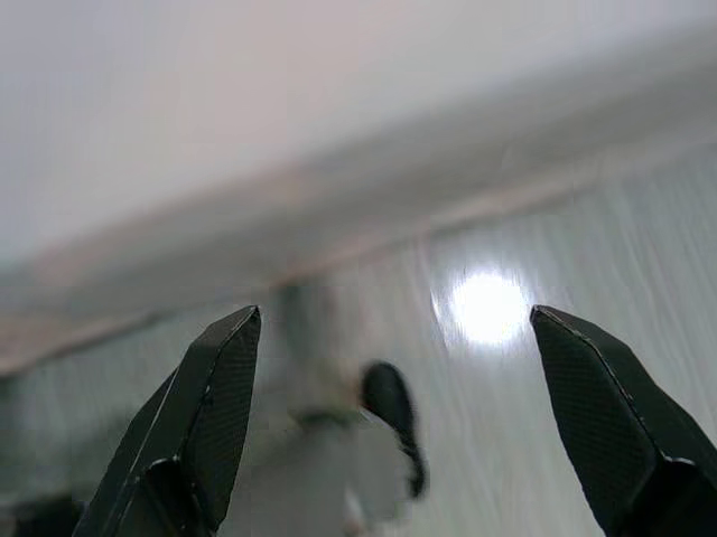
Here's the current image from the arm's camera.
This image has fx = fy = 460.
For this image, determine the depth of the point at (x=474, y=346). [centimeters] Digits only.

63.0

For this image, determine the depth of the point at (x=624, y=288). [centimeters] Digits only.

62.6

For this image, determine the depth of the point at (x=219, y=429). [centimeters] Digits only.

8.1

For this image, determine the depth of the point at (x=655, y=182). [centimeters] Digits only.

63.6

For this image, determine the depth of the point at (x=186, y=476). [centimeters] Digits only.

6.8

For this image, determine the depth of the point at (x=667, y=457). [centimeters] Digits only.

6.5

